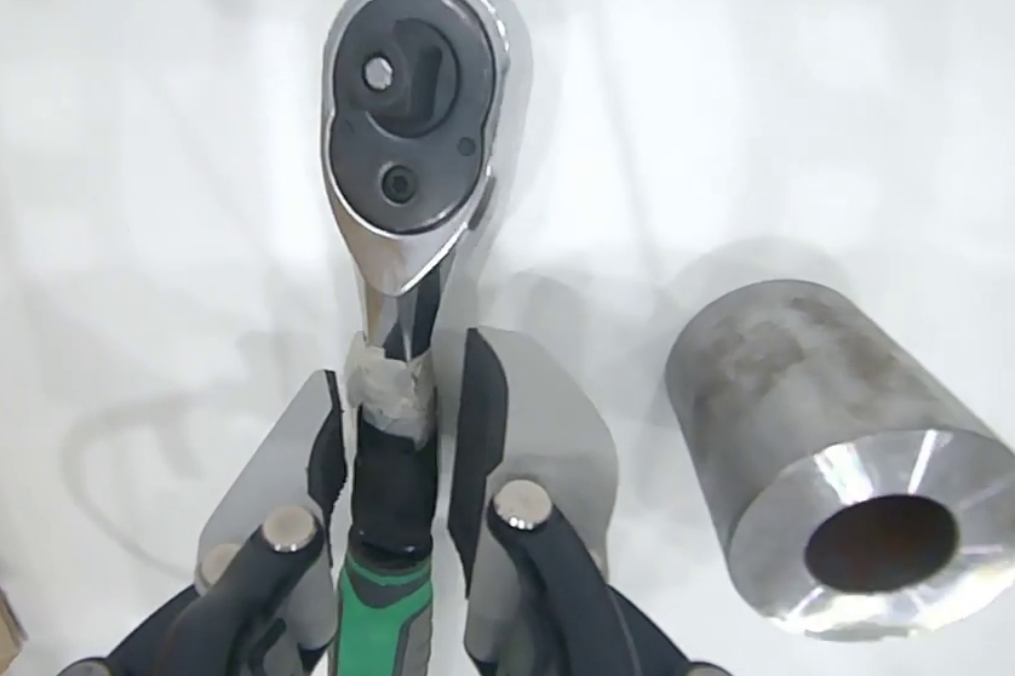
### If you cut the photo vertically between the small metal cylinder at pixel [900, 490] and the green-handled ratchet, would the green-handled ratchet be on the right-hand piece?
no

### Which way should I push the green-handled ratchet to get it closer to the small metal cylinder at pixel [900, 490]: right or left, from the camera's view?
right

